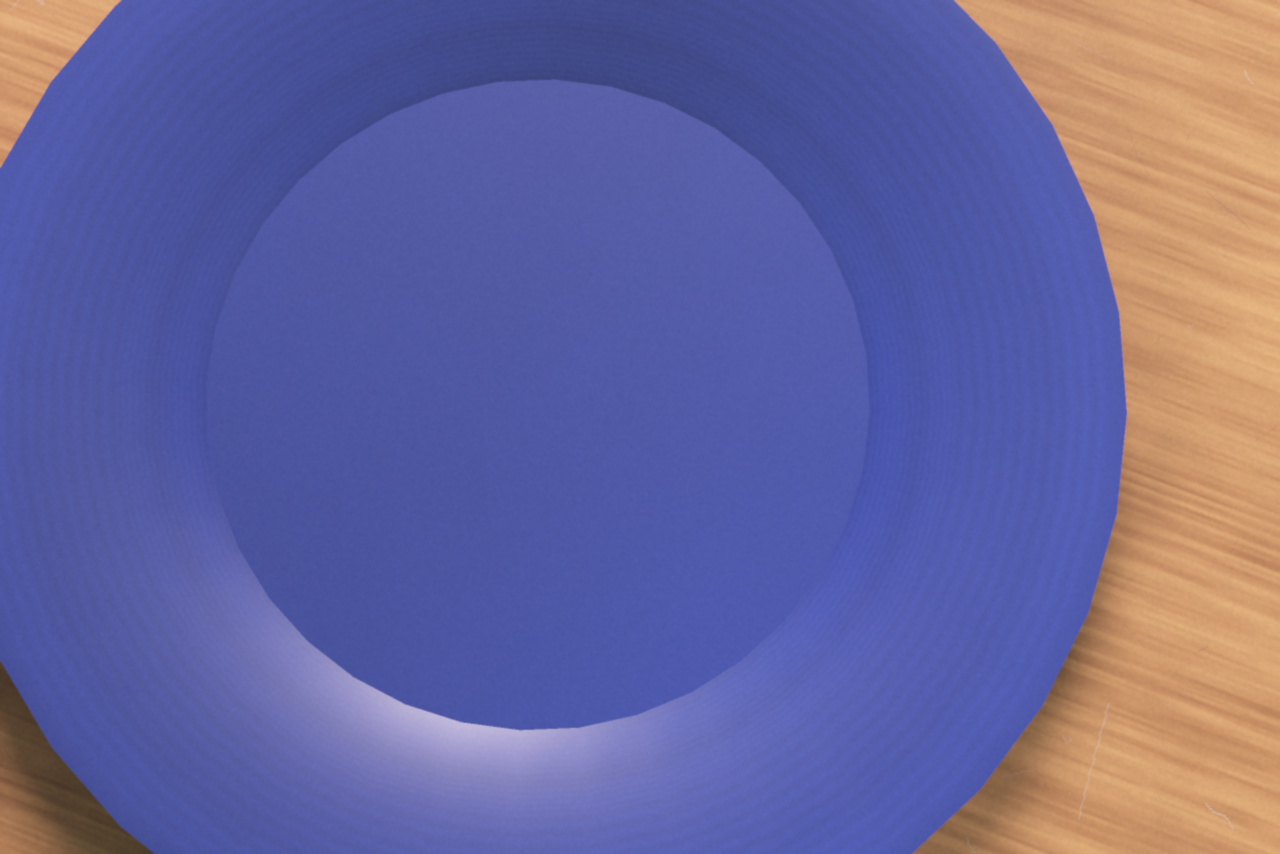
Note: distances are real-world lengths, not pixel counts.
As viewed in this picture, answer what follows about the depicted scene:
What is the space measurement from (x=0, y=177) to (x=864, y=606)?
18.3 cm

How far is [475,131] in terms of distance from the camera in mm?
527

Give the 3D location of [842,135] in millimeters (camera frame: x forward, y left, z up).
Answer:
(521, -39, 56)

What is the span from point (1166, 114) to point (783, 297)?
3.34 inches

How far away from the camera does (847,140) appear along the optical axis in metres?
0.521

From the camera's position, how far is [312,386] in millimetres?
517

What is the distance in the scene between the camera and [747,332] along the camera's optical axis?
51.9cm

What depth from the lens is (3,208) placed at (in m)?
0.513

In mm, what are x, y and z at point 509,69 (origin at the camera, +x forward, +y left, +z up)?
(528, 25, 70)

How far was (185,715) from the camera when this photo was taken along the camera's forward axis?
498mm

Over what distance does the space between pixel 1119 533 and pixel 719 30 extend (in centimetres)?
12.4

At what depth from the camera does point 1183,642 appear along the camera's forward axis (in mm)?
512

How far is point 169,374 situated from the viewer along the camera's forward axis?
0.515m

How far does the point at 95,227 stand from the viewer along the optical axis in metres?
0.515

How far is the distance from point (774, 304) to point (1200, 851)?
0.428 ft

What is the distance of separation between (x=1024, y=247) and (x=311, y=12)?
0.145m

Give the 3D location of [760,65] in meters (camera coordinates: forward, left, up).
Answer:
(0.524, -0.023, 0.070)

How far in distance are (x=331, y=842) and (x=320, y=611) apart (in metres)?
0.044
